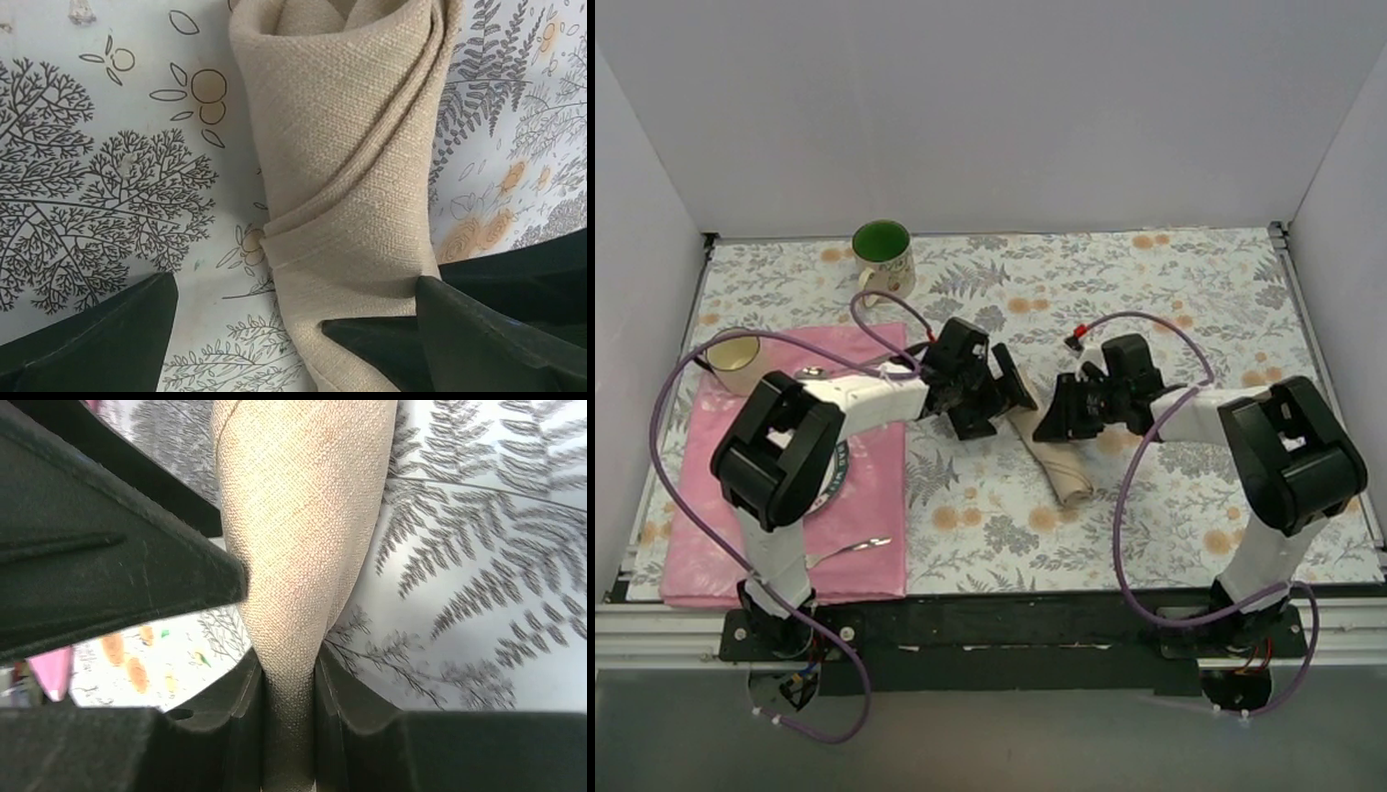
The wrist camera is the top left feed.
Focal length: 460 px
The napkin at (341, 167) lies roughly 46 mm from the fingertips.
